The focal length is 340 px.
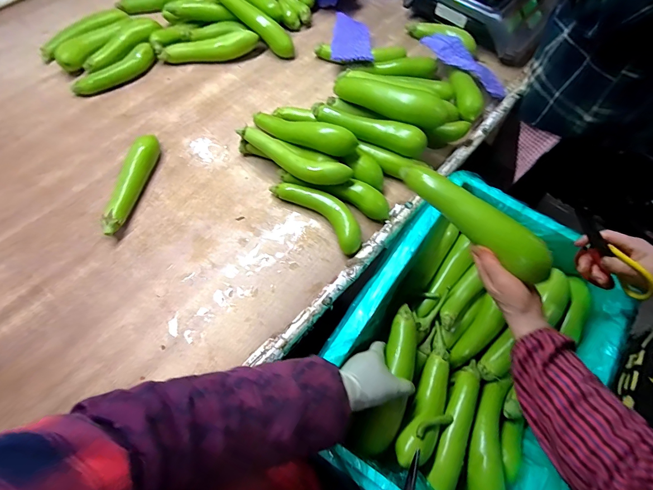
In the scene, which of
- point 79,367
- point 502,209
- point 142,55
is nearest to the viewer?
point 79,367

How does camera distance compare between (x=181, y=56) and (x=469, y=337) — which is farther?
(x=181, y=56)

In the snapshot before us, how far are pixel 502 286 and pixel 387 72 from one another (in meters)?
0.57

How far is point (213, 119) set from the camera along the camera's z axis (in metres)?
0.76

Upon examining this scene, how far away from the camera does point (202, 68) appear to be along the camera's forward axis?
32.88 inches

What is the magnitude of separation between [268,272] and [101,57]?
66.8cm

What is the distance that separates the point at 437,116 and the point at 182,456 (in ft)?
2.17

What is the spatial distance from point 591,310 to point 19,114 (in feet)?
4.01

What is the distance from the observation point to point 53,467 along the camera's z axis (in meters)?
0.20

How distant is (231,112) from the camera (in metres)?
0.77

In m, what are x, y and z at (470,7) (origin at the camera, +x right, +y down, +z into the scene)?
(0.351, -0.578, 0.826)

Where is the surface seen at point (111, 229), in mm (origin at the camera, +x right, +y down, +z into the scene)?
(-378, -28, 599)

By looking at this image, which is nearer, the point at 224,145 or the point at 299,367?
the point at 299,367

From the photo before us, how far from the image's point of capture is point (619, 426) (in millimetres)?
335

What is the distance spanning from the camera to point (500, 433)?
0.53m

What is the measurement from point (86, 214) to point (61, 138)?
23.5 centimetres

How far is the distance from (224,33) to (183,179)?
1.312ft

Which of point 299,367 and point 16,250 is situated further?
point 16,250

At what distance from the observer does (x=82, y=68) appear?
783mm

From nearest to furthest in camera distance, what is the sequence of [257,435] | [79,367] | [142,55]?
[257,435], [79,367], [142,55]

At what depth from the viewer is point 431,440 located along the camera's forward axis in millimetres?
479

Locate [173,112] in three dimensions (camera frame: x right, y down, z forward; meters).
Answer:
(-0.346, -0.300, 0.770)

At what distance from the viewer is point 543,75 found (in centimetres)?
73.2
